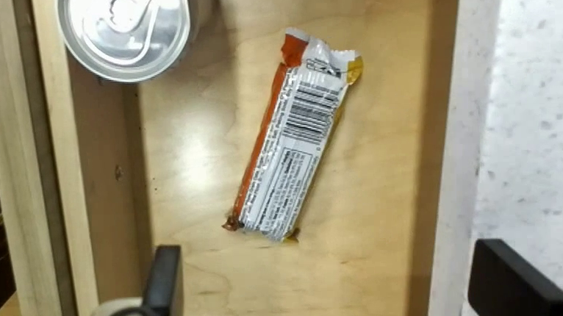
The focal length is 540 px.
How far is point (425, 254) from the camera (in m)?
0.350
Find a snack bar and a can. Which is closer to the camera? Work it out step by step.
Snack bar: pixel (295, 139), depth ~ 30.3 cm
Can: pixel (124, 14), depth ~ 21.2 cm
Comparison: 21.2 < 30.3
Closer to the camera: can
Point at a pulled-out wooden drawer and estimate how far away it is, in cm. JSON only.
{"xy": [68, 164], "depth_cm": 24.8}
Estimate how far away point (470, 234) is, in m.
0.183
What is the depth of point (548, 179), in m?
0.174
